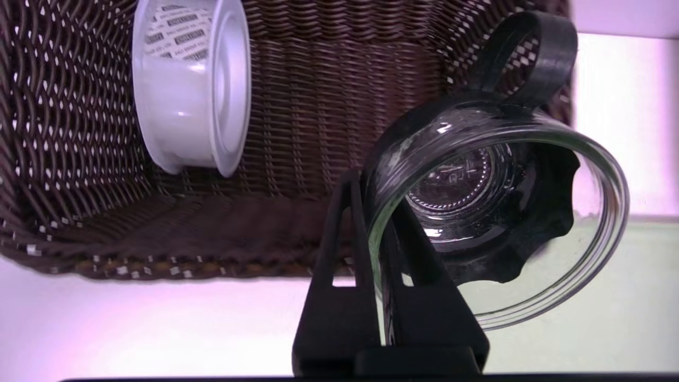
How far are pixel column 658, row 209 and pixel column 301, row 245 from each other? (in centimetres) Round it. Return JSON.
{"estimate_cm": 32}
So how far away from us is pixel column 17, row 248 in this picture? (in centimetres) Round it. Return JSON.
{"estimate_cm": 16}
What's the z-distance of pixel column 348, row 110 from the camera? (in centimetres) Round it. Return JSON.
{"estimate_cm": 27}
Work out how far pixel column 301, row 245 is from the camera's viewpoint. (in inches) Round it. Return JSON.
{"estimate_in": 7}
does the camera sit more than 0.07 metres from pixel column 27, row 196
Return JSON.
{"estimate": true}
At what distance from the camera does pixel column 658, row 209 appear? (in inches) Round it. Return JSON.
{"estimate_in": 12}
